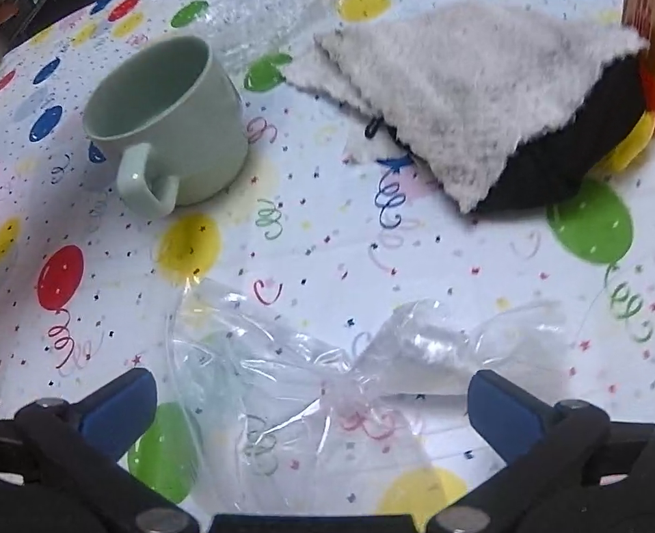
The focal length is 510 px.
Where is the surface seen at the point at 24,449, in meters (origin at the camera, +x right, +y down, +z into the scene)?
(-0.054, 0.033, 0.076)

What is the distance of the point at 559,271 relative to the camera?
21.6 cm

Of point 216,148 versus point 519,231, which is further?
point 216,148

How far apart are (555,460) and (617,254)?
17.5 centimetres

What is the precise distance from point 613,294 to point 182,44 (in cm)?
27.1

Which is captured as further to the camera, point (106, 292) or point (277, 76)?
point (277, 76)

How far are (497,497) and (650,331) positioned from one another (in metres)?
0.171

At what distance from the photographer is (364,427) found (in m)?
0.206

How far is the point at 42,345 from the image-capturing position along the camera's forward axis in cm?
28.4

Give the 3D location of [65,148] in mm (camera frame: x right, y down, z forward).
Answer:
(-229, -103, 398)

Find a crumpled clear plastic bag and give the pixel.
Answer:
(326, 371)

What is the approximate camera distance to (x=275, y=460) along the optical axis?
0.685 feet

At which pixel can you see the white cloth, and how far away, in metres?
(470, 84), 0.244 metres

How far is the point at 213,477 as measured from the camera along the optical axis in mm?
212

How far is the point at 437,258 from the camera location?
9.40 inches

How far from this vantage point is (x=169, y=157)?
25.7 centimetres

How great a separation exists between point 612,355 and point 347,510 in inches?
5.00

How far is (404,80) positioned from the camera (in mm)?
269

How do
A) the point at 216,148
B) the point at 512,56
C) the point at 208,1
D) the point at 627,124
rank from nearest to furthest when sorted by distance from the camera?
the point at 627,124
the point at 512,56
the point at 216,148
the point at 208,1

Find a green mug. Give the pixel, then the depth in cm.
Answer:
(169, 125), 24.5 cm
